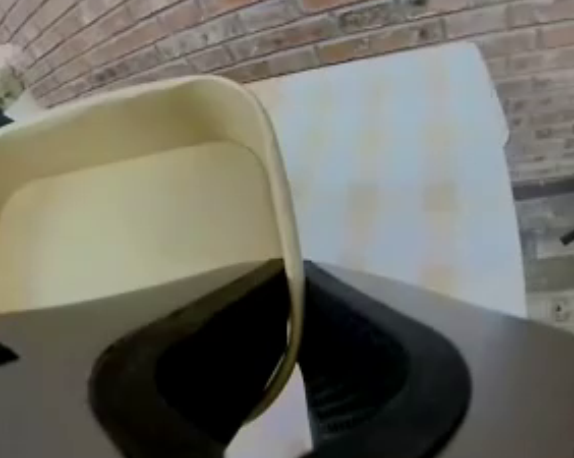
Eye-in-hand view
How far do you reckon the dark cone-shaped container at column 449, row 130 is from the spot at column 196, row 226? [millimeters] I don't see any dark cone-shaped container in this image.
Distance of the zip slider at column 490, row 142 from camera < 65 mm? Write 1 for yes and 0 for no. There isn't a zip slider in this view.
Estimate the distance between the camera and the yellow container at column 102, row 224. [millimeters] 152 mm
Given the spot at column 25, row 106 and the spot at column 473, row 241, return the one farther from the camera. the spot at column 25, row 106
